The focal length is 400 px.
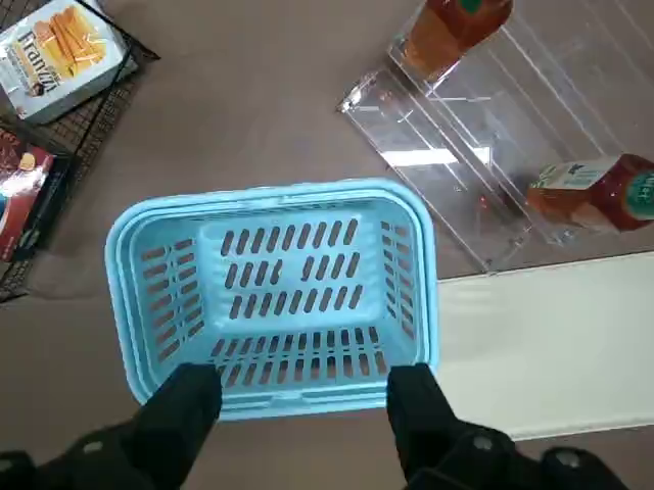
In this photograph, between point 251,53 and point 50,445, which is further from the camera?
point 50,445

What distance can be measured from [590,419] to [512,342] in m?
0.177

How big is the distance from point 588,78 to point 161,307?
62.0cm

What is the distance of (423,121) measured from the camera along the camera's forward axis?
1.757 ft

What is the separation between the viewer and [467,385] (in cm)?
59.0

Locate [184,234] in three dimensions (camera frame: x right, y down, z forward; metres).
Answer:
(-0.189, -0.019, 0.512)

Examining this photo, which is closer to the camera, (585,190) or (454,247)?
(585,190)

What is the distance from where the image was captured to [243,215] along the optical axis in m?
0.547

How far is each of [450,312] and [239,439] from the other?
0.375 m

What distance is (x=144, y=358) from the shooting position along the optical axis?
0.409m

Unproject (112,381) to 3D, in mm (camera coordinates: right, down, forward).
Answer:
(-329, 201, 594)

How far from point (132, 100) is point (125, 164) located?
3.45 inches

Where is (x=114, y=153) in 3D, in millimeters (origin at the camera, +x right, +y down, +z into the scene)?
(-299, -133, 545)

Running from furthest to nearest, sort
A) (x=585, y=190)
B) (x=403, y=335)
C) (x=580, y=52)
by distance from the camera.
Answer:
(x=580, y=52), (x=403, y=335), (x=585, y=190)

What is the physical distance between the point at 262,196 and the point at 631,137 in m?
0.514

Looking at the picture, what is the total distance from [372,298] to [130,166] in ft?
1.270

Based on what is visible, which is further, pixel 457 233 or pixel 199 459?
pixel 199 459

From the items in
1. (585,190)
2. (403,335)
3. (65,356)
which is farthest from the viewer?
(65,356)

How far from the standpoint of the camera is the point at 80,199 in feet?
1.818

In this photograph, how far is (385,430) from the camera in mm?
604

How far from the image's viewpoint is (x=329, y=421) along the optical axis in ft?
1.975

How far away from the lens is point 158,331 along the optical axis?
0.440 metres

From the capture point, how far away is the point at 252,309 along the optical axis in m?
0.574
